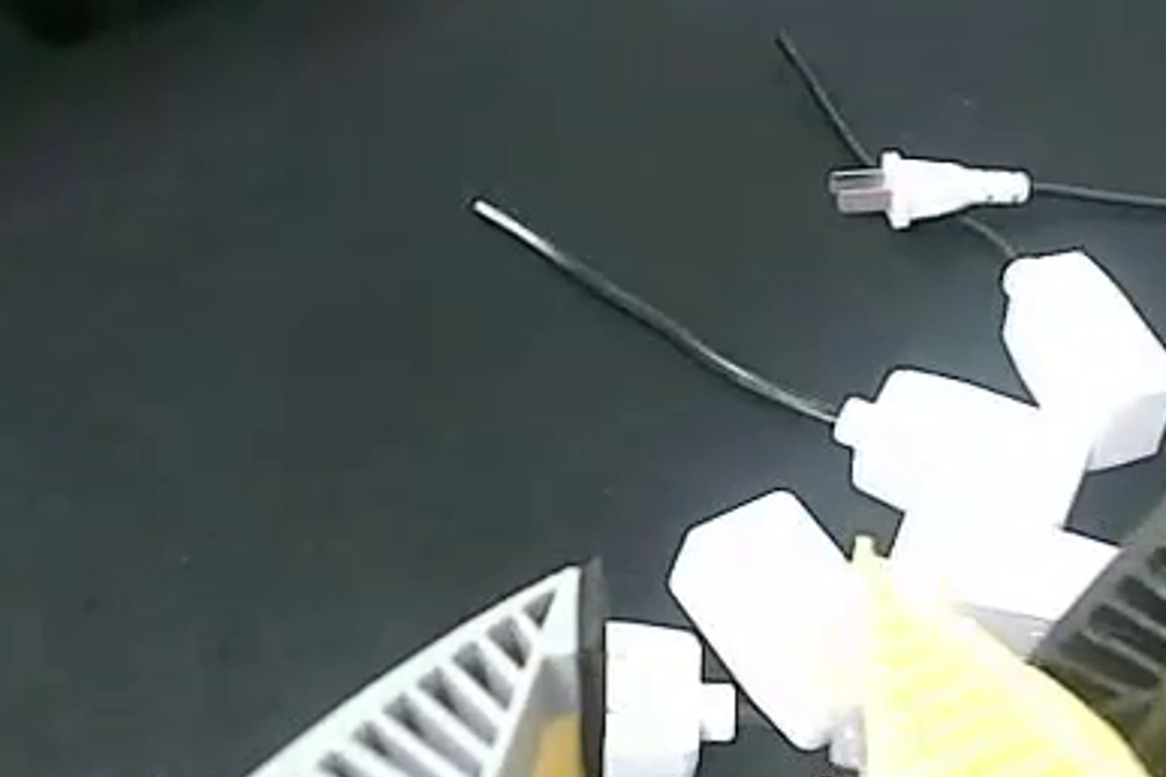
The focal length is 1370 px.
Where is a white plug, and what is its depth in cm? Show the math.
Location: (902, 188)
Opposite edges: (829, 179), (993, 204)
Size in the image = sqrt((993 - 829)^2 + (204 - 179)^2) = 166 px
Actual size ≈ 4.3 cm
Distance from the camera = focal length * actual size / size in the image = 1370 * 4.3 / 166 = 35.5 cm
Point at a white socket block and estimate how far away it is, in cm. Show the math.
Location: (1098, 368)
Opposite edges: (1014, 262), (1158, 447)
Size in the image = sqrt((1158 - 1014)^2 + (447 - 262)^2) = 234 px
Actual size ≈ 5.7 cm
Distance from the camera = focal length * actual size / size in the image = 1370 * 5.7 / 234 = 33.4 cm
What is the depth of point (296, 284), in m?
0.355
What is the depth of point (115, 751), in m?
0.282
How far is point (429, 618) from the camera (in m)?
0.296
